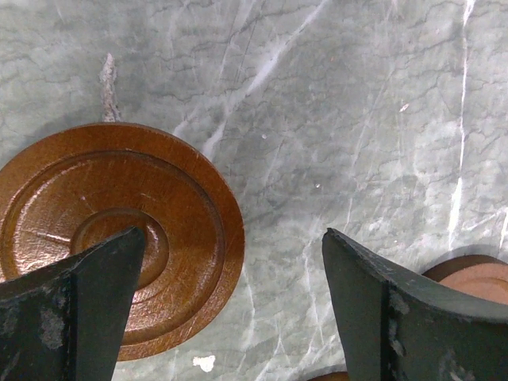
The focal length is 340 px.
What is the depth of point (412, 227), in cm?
19.0
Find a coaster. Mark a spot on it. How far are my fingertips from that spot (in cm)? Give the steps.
Where the fingertips would meet: at (231, 233), depth ≈ 14.9 cm
Coaster: at (106, 178), depth ≈ 13.9 cm
Forward = object depth - fingertip depth = 13.9 - 14.9 = -1.0 cm
Right of the fingertips ≈ -5.0 cm
Down from the fingertips ≈ -2.3 cm
Straight-line distance = sqrt(forward^2 + right^2 + down^2) = sqrt((-1.0)^2 + (-5.0)^2 + (-2.3)^2) = 5.6 cm
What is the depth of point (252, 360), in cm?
19.1
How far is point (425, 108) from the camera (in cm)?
17.2
